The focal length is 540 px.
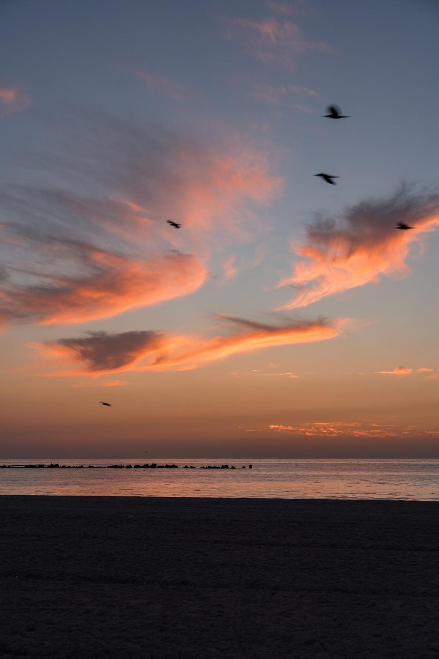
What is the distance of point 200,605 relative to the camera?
10.4m

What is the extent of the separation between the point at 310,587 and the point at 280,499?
23.9 m

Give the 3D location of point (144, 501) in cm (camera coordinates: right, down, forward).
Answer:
(-467, 1064, 3328)

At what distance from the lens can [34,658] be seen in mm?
7645

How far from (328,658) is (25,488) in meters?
48.0

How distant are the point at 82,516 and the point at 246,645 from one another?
18.0m

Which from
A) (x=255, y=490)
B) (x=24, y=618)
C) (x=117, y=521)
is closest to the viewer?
(x=24, y=618)

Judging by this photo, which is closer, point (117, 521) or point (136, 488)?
point (117, 521)

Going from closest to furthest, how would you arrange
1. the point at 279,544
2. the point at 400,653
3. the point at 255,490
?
the point at 400,653 → the point at 279,544 → the point at 255,490

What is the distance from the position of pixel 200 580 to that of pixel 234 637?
13.4 feet

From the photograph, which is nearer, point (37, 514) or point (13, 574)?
point (13, 574)

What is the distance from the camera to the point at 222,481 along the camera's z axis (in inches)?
2795

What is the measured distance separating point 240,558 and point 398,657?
7.68 m

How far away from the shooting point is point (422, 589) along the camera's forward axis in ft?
38.1

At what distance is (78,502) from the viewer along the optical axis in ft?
103

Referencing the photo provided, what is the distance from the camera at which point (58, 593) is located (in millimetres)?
11328

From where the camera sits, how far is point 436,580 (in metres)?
12.4

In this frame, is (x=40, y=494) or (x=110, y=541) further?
(x=40, y=494)

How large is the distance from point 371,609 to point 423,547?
7624 mm

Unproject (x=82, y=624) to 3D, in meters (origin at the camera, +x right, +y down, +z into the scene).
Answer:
(-2.34, 5.04, 9.16)

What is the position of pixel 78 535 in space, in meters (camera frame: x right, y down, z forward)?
(-4.98, 7.27, 18.92)

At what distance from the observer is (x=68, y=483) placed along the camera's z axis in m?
62.1

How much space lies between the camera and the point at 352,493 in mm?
43844
